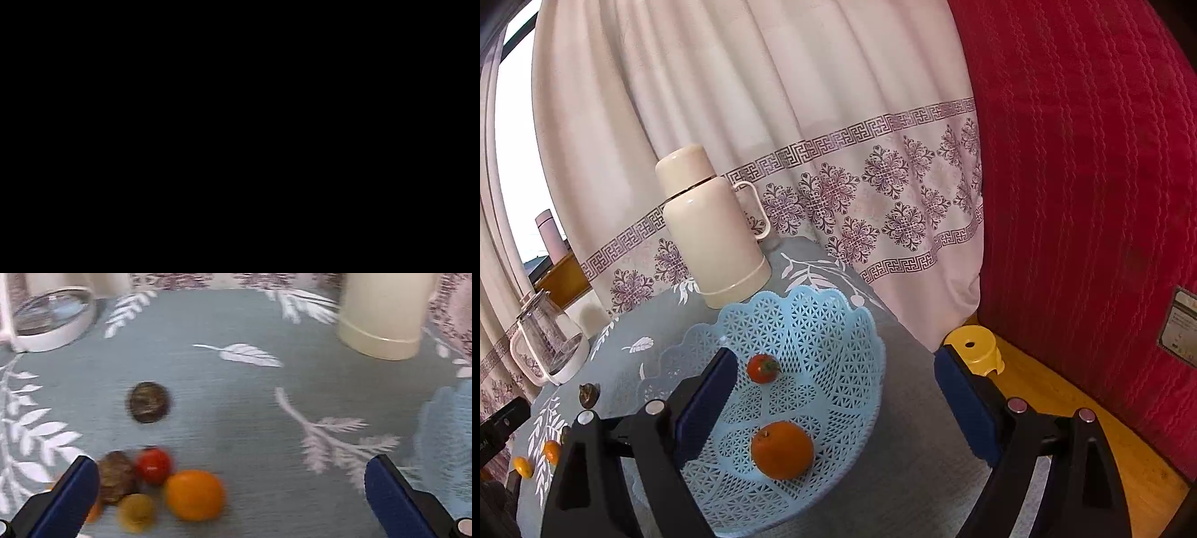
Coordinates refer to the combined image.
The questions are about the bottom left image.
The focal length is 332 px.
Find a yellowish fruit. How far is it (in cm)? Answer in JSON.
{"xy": [135, 512], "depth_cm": 20.5}
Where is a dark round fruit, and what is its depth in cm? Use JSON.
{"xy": [148, 402], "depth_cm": 30.2}
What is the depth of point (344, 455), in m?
0.27
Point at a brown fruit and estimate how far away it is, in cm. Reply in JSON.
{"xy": [116, 483], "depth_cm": 22.3}
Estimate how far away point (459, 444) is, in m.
0.25
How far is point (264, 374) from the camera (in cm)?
36.4
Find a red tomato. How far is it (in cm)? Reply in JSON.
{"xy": [154, 465], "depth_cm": 23.9}
